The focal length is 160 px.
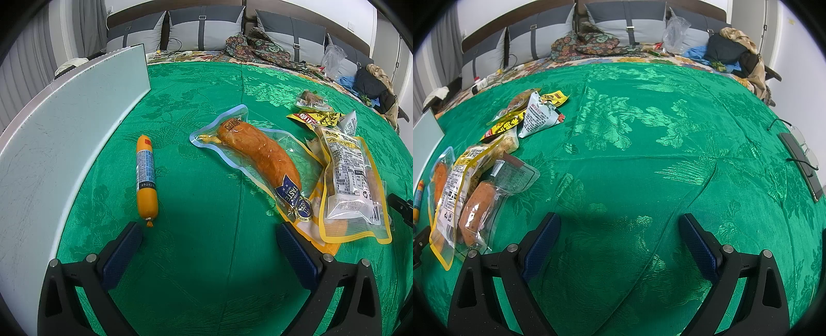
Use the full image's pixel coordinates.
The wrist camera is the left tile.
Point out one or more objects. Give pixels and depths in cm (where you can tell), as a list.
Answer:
- small orange sausage stick [146, 178]: 12.2 cm
- yellow-edged pouch [348, 180]
- clear pack [261, 157]

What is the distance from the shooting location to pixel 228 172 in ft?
0.474

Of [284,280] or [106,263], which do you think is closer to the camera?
[106,263]

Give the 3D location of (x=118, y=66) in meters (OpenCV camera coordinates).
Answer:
(-0.123, -0.152, 0.152)

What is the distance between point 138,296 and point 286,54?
3.889 ft

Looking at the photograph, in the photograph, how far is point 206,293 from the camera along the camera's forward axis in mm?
86

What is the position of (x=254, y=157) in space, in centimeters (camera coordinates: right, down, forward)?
(4.3, -1.9, 14.1)

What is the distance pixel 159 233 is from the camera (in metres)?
0.112

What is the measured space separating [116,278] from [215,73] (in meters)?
0.395

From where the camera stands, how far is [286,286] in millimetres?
85

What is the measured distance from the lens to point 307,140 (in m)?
0.164

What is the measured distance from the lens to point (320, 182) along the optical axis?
0.125 m

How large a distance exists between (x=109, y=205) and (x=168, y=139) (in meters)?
0.096

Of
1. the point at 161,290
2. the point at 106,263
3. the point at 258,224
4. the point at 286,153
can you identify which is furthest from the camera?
the point at 286,153

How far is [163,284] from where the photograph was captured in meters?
0.089

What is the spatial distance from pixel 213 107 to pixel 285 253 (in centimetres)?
20.2

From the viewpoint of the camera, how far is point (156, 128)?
18.6cm

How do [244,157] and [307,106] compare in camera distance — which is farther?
[307,106]
